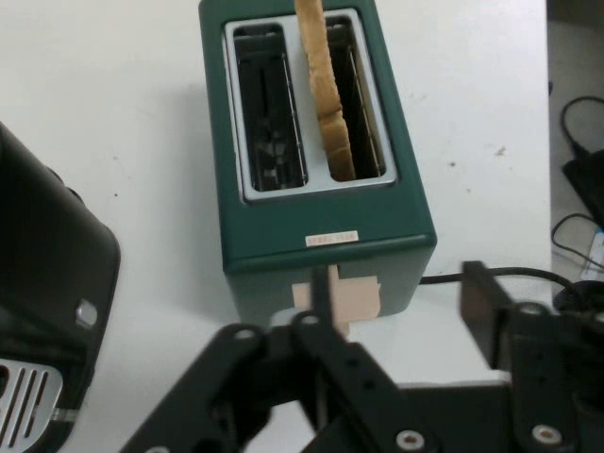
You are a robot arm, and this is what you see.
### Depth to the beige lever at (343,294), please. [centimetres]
32.8 cm

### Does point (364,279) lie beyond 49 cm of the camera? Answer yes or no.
no

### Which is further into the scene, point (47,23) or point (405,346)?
point (47,23)

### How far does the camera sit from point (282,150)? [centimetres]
46.6 cm

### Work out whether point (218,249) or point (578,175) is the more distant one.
point (578,175)

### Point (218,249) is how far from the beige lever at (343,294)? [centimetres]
19.3 cm

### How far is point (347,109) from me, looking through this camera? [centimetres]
41.9 cm

